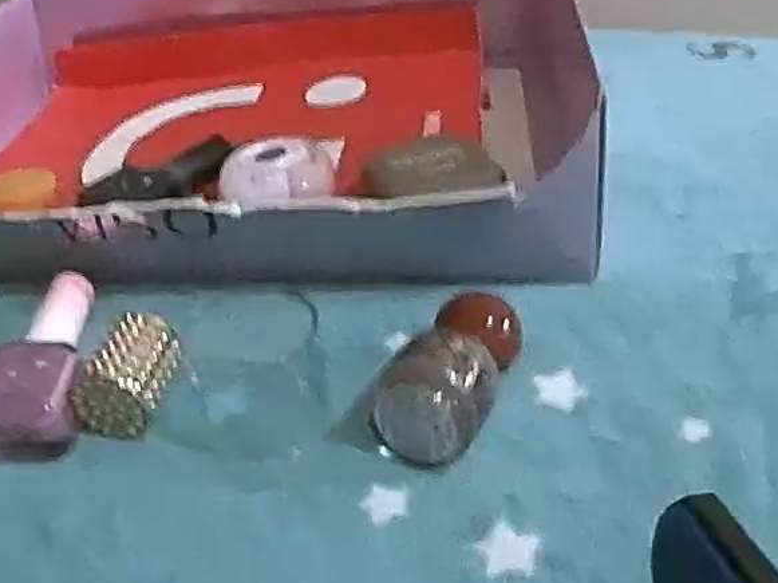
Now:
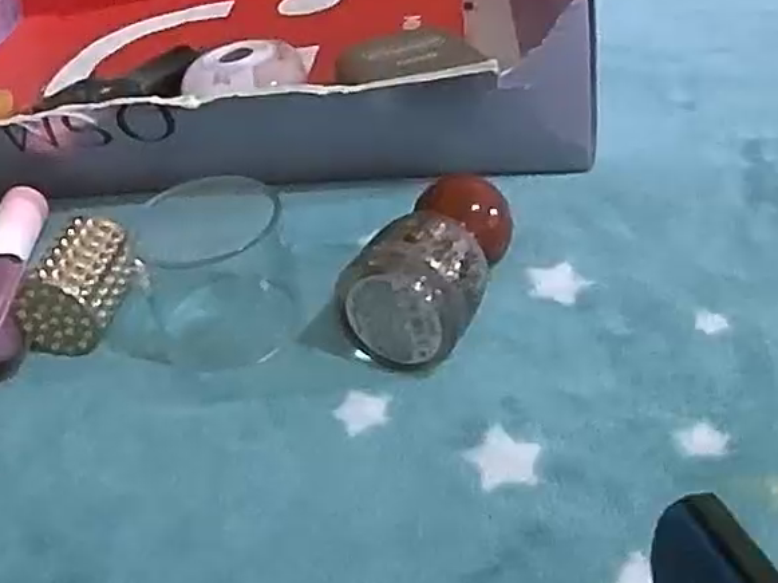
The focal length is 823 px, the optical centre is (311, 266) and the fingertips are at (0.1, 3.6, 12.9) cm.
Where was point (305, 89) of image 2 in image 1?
[339, 203]
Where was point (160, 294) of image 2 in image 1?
[204, 387]
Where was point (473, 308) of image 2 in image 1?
[484, 414]
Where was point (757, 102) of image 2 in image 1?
[747, 213]
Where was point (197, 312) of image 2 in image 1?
[237, 406]
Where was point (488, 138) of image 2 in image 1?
[501, 253]
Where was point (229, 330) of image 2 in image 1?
[265, 423]
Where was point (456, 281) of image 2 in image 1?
[470, 391]
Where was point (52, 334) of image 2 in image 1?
[104, 419]
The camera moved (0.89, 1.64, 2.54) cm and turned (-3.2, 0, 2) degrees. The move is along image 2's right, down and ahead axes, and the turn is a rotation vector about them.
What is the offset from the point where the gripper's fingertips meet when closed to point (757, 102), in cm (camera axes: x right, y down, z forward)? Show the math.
In image 1: (747, 213)
Lens distortion: too large to triangulate
Depth ≈ 26.5 cm
Right of the camera ≈ 16.3 cm
Down from the camera ≈ -6.0 cm
Offset = (right, down, depth) − fingertips = (16.3, -6.0, 26.5) − (0.1, 3.6, 12.9) = (16.2, -9.6, 13.6) cm
Between the fingers? no
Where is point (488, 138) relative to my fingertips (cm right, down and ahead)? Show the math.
In image 1: (501, 253)
Lens distortion: small
Without the rotation = (501, 253) rotated by (3.2, 0, -2) degrees = (500, 200)
Parallax in y = 200 − 138 = 62 px
Pixels from centre = 200 − 266 = -66 px
Depth = (focal length × move down − pixels from centre × move ahead) ÷ parallax = (823 × 1.64 − (-66) × 2.54) ÷ 62 = (1349.72 − (-167.64)) ÷ 62 = 1517.36 ÷ 62 = 24.5 cm
Right of the camera ≈ 5.4 cm
Down from the camera ≈ -3.9 cm
Offset = (right, down, depth) − fingertips = (5.4, -3.9, 24.5) − (0.1, 3.6, 12.9) = (5.3, -7.5, 11.6) cm
Between the fingers? no
